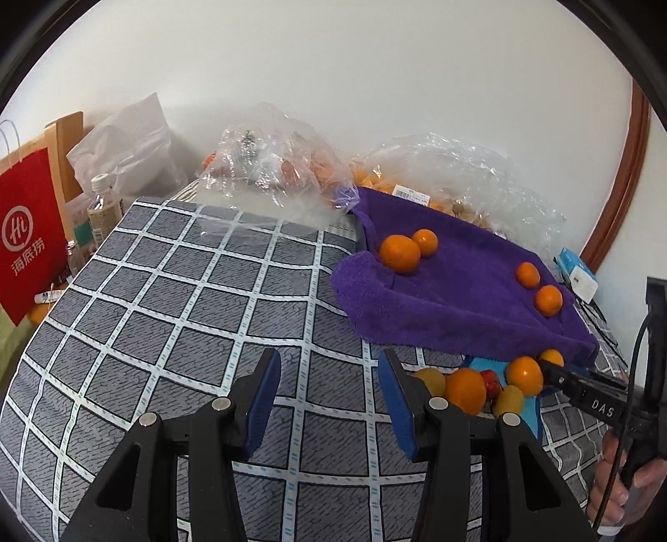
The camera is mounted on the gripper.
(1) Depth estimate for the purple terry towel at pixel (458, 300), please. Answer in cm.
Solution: ~22.8 centimetres
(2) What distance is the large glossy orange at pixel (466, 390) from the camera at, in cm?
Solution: ~13.2 centimetres
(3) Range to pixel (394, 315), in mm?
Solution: ~160 millimetres
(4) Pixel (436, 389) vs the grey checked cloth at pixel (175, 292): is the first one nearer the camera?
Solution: yes
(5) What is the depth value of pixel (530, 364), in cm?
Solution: ~15.4 centimetres
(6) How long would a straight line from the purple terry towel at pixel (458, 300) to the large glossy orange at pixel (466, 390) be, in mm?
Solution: ~116 millimetres
